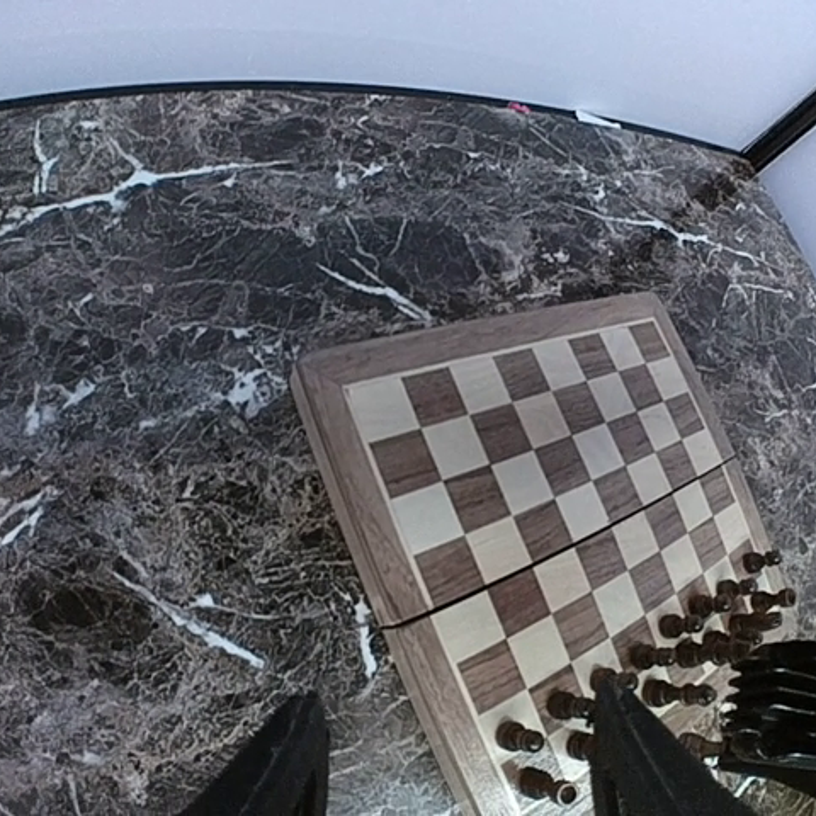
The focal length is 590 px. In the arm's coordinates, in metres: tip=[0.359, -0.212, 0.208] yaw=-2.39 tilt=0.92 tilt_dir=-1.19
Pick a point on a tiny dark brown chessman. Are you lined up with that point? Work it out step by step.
Tiny dark brown chessman: pixel (515, 738)
Where the gripper would land if lowered straight down: (285, 676)
Gap right in the picture: about 0.104 m
Gap up in the picture: about -0.030 m
Picture right, in the arm's axes = (cos(yaw), sin(yaw)) = (cos(-2.39), sin(-2.39)) = (-0.731, -0.683)
Picture up, in the arm's axes = (-sin(yaw), cos(yaw)) = (0.683, -0.731)
Move = gap right * picture right + gap up * picture up = 0.104 * (-0.731, -0.683) + (-0.030) * (0.683, -0.731) = (-0.097, -0.049) m
New position = tip + move = (0.359, -0.212) + (-0.097, -0.049) = (0.262, -0.261) m
Distance to move = sqrt((-0.097)^2 + (-0.049)^2) = 0.109 m
Lined up (within 0.02 m)? 0.109 >= 0.02, so no
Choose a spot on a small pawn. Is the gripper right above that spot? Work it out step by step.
Small pawn: pixel (753, 561)
Where the gripper would land if lowered straight down: (285, 676)
Gap right in the picture: about 0.307 m
Gap up in the picture: about 0.061 m
Picture right, in the arm's axes = (cos(yaw), sin(yaw)) = (cos(-2.39), sin(-2.39)) = (-0.731, -0.683)
Picture up, in the arm's axes = (-sin(yaw), cos(yaw)) = (0.683, -0.731)
Move = gap right * picture right + gap up * picture up = 0.307 * (-0.731, -0.683) + 0.061 * (0.683, -0.731) = (-0.183, -0.254) m
New position = tip + move = (0.359, -0.212) + (-0.183, -0.254) = (0.176, -0.466) m
Distance to move = sqrt((-0.183)^2 + (-0.254)^2) = 0.313 m
Lined up (within 0.02 m)? 0.313 >= 0.02, so no
